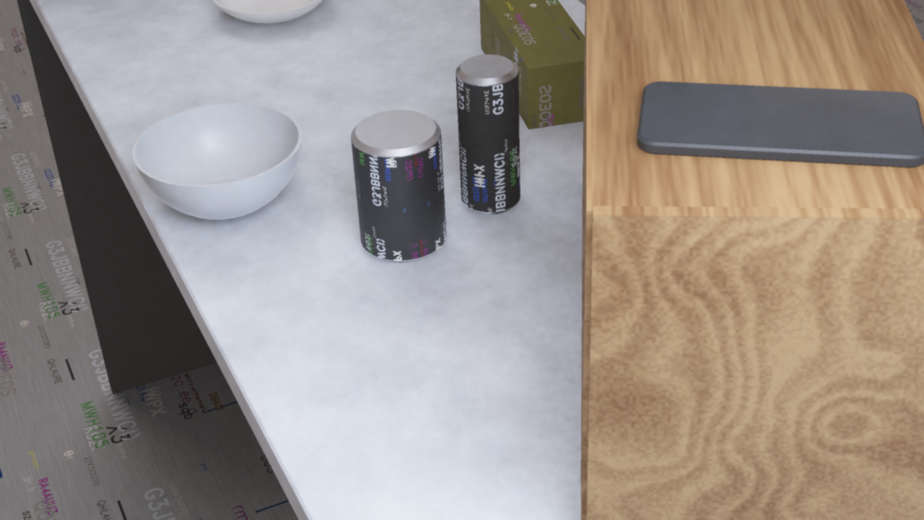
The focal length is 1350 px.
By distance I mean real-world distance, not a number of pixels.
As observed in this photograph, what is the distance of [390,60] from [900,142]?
0.790 meters

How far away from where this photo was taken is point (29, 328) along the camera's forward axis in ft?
7.378

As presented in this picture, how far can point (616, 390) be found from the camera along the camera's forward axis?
0.784 m

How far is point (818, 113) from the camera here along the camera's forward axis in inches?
30.74

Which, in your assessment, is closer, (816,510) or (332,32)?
(816,510)

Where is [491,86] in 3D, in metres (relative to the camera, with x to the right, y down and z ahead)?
(0.024, -0.144, 1.122)

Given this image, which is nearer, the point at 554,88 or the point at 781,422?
the point at 781,422

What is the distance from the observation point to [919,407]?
2.539 ft

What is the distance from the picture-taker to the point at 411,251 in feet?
3.713

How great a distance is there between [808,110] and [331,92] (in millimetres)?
707

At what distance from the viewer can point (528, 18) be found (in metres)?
1.373

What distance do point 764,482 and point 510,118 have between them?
440 millimetres

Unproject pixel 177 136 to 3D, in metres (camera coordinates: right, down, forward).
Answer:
(-0.263, -0.114, 1.253)

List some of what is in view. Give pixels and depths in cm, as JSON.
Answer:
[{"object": "phone", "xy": [782, 124], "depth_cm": 77.2}, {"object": "can", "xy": [399, 185], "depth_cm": 109.4}]

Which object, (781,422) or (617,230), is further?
(781,422)

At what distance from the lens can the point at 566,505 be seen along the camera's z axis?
901 millimetres

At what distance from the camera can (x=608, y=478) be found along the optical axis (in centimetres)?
82.4

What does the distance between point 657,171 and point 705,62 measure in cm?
13.9
